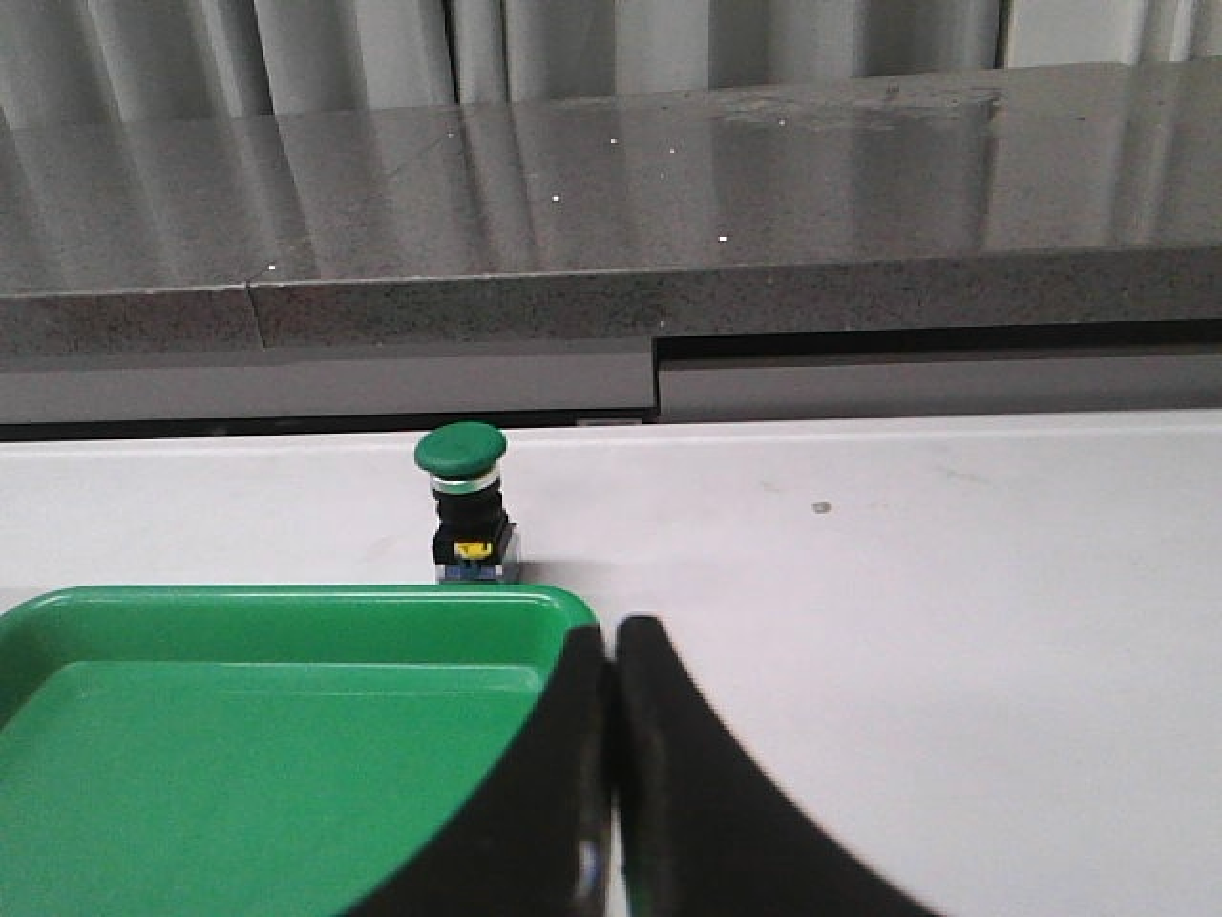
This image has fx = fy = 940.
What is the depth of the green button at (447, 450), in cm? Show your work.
Actual span ≈ 3.6 cm
Opposite edges: (415, 450), (503, 450)
Span in the image = 503 - 415 = 88 px
Depth = focal length × actual span / span in the image = 940 × 3.6 / 88 = 38.5 cm
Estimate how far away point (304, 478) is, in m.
0.530
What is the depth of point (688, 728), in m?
0.086
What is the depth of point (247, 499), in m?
0.516
